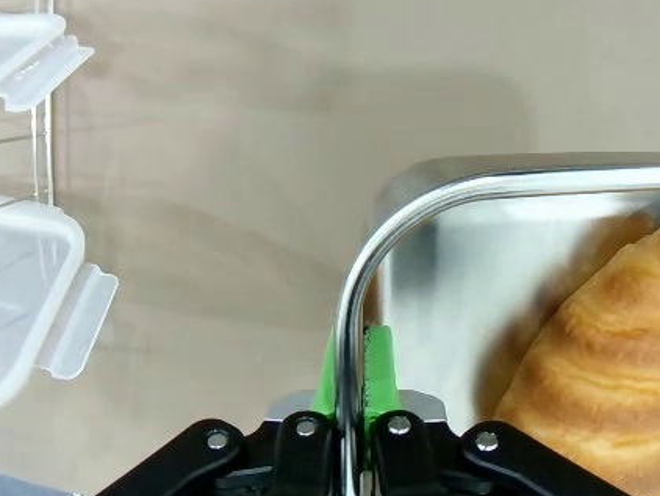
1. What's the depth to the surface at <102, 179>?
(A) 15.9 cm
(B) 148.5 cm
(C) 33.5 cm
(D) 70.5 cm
C
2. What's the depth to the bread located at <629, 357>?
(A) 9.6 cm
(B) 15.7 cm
B
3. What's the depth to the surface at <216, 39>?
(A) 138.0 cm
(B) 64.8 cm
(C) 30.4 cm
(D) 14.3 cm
C
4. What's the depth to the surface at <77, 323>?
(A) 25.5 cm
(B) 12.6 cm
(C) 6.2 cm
A
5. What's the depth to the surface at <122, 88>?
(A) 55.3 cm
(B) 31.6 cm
B
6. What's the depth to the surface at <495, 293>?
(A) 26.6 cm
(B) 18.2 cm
B
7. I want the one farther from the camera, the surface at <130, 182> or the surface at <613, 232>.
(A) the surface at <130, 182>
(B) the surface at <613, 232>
A
